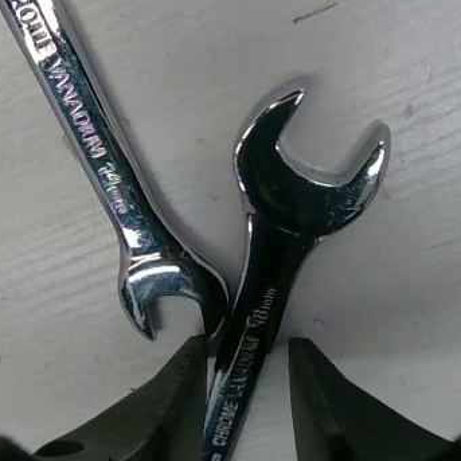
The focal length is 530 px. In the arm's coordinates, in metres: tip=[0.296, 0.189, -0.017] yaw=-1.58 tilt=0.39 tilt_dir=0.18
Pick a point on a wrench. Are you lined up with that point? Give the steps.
Wrench: pixel (160, 266)
Where the gripper would land: (248, 354)
Gap right in the picture ≈ -0.022 m
Gap up in the picture ≈ 0.029 m
Picture right, in the arm's axes = (cos(yaw), sin(yaw)) = (cos(-1.58), sin(-1.58)) = (-0.009, -1.000)
Picture up, in the arm's axes = (-sin(yaw), cos(yaw)) = (1.000, -0.009)
Move = gap right × picture right + gap up × picture up = -0.022 × (-0.009, -1.000) + 0.029 × (1.000, -0.009) = (0.029, 0.022) m
Goal = tip + move = (0.296, 0.189) + (0.029, 0.022) = (0.325, 0.211) m
Length of the move = √(0.029² + 0.022²) = 0.036 m
Lined up (within 0.02 m)? 0.036 ≥ 0.02, so no
